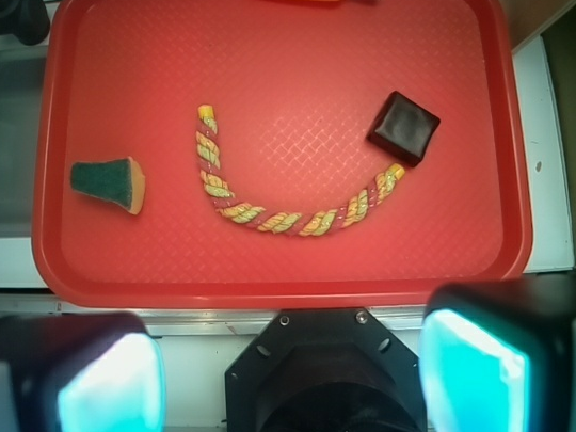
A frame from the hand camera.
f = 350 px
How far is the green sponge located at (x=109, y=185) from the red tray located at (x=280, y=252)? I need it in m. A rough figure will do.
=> 0.14 m.
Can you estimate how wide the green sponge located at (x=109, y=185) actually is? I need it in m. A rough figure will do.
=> 0.03 m.
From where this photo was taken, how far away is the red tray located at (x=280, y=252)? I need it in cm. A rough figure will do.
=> 28 cm.
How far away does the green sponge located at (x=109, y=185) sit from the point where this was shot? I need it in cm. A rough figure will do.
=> 27 cm.
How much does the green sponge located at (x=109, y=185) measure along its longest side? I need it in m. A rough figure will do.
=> 0.06 m.
